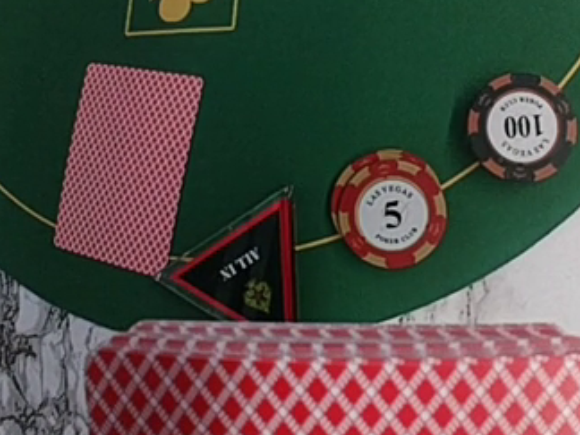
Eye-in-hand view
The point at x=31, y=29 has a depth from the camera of 11.1 inches.
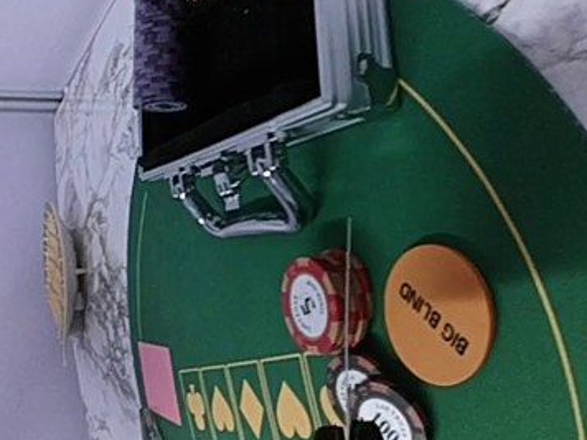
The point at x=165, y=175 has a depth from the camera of 12.5 inches.
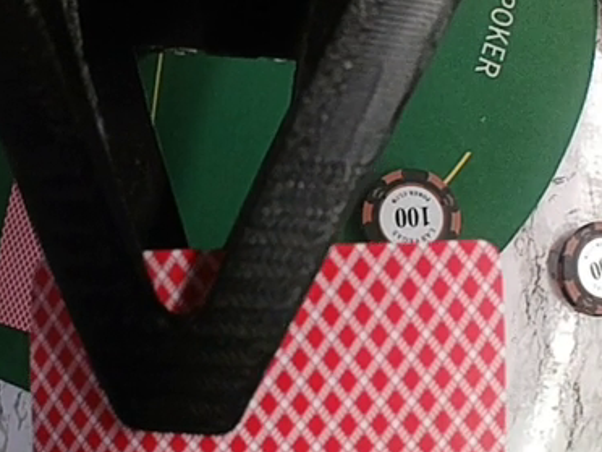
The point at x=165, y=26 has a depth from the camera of 3.6 inches.
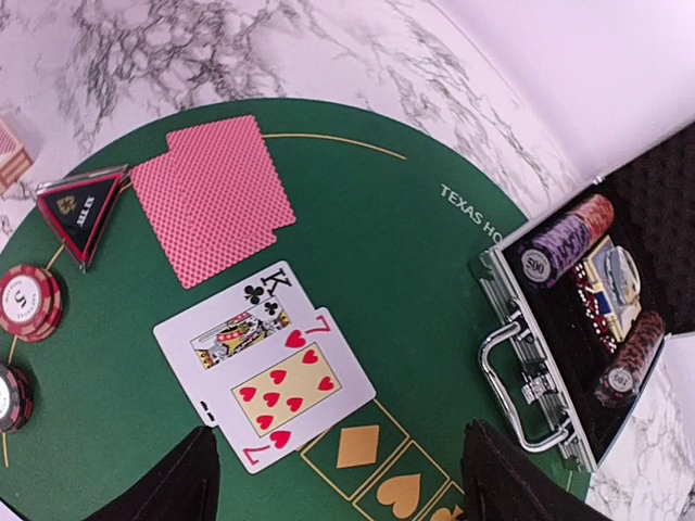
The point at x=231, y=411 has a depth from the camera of 7.3 inches.
